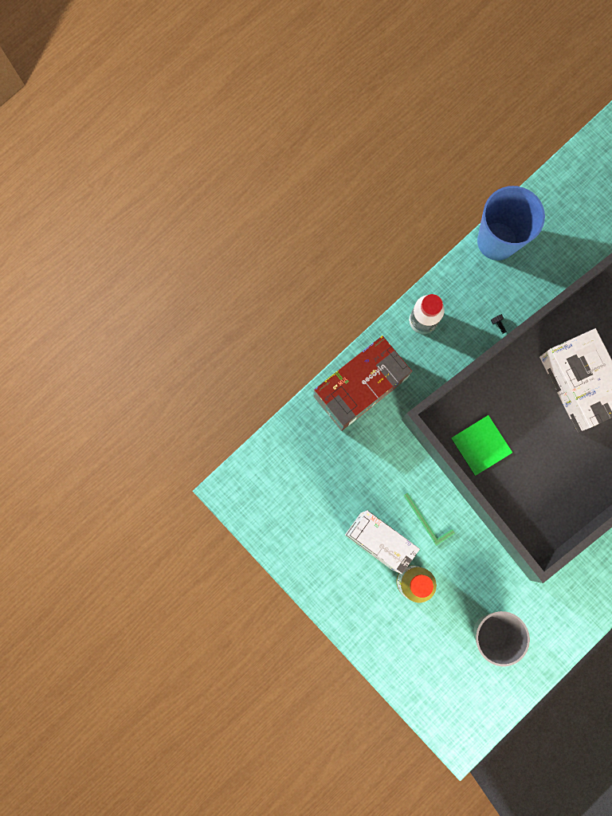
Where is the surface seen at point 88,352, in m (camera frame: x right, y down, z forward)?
(-0.541, -0.138, 2.240)

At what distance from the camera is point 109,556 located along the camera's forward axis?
2171 mm

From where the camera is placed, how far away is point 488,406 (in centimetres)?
134.5

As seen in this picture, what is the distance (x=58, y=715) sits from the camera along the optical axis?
6.956 ft

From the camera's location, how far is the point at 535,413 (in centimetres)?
134.3

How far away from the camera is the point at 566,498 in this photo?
4.350 ft

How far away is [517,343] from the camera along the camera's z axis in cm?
135.8

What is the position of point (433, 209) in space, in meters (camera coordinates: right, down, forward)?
(0.324, -0.505, 2.290)

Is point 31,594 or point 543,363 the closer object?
point 543,363

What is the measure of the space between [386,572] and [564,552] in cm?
25.3

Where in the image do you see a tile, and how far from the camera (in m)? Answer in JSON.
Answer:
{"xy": [481, 445], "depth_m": 1.333}

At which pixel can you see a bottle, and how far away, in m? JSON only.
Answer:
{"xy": [426, 314], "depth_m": 1.275}

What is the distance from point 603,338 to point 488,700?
0.562m

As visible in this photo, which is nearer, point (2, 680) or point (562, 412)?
point (562, 412)

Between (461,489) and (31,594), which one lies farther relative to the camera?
(31,594)

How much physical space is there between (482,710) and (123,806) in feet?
3.811

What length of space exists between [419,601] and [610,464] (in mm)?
362

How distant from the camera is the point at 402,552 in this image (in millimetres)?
1166

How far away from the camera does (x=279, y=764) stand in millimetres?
2105
